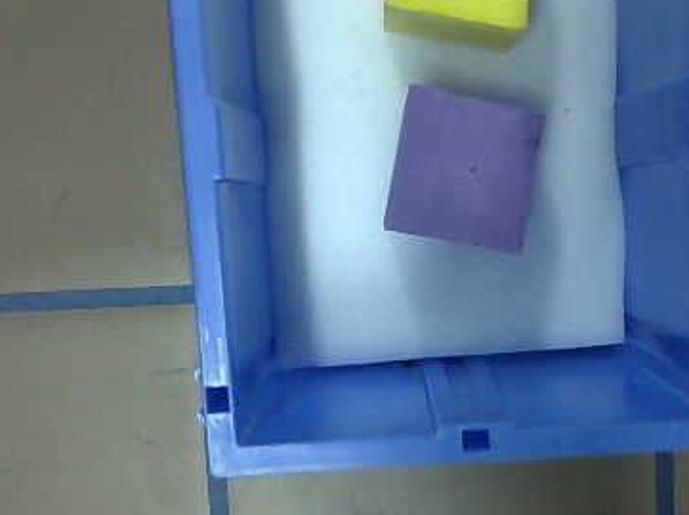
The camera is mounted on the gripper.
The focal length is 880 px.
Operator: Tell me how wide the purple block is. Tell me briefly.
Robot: Maybe 0.057 metres.
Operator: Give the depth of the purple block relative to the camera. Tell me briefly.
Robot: I'd say 0.368 metres.
